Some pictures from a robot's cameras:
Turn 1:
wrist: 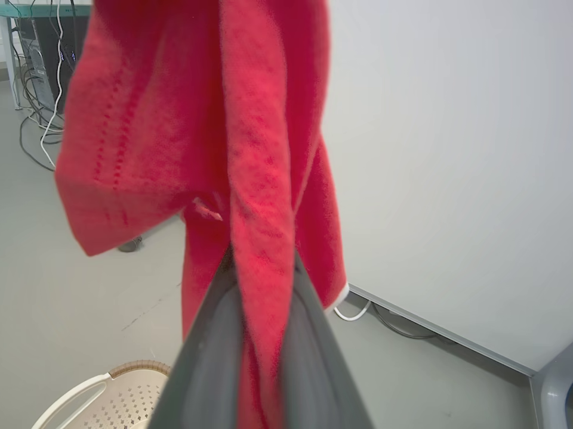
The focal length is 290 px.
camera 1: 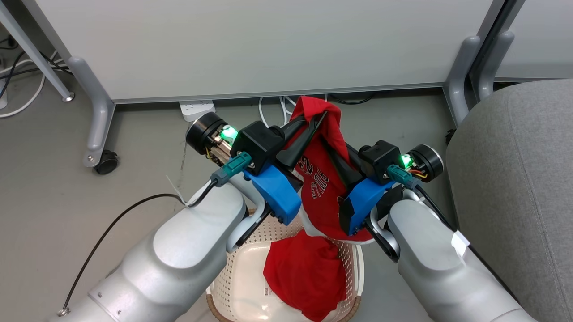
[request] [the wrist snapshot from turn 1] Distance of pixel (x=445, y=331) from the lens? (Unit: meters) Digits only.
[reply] 0.606
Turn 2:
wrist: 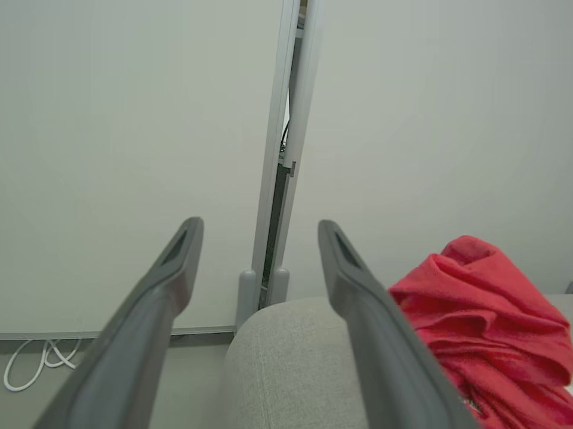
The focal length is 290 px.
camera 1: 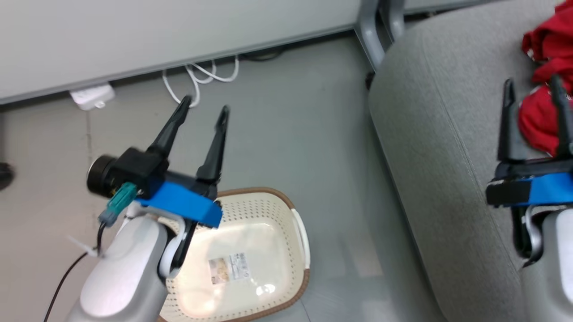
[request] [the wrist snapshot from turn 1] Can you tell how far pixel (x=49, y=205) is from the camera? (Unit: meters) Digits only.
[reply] 0.840
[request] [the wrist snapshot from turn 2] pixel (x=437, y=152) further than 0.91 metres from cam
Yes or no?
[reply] no
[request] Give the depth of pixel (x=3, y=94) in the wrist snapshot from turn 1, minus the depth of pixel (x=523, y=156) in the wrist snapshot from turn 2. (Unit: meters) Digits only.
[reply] 0.779
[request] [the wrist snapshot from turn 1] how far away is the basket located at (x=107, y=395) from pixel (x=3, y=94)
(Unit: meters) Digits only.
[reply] 2.114
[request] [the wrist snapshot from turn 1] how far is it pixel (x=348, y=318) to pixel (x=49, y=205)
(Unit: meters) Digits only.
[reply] 0.935
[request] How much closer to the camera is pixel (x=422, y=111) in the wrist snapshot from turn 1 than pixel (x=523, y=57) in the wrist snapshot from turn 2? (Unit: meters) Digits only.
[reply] 0.215
